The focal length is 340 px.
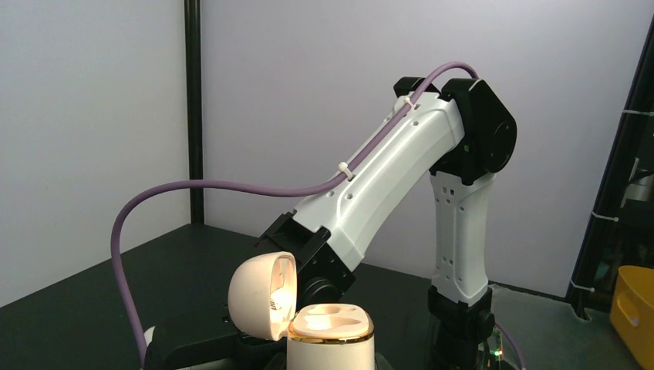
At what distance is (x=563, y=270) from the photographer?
73.6cm

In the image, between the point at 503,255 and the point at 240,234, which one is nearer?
the point at 503,255

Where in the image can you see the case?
(330, 343)

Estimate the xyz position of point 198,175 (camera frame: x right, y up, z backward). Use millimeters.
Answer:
(-390, 37, -995)

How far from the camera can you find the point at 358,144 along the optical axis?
82.6 centimetres

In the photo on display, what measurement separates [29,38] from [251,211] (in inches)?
23.87

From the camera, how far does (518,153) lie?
2.325 ft

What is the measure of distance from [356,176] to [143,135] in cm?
71.9

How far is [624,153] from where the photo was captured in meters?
0.627

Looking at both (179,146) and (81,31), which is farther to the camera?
(179,146)

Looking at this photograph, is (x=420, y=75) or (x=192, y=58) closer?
(x=420, y=75)

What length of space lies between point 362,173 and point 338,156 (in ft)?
1.853

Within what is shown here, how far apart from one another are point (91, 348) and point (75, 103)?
0.458 metres

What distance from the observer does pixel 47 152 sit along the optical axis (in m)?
0.619

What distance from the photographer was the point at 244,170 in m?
0.959

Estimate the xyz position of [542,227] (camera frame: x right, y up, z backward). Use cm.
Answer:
(46.4, -8.6, -72.7)

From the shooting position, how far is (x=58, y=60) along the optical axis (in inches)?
24.15

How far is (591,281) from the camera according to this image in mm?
701
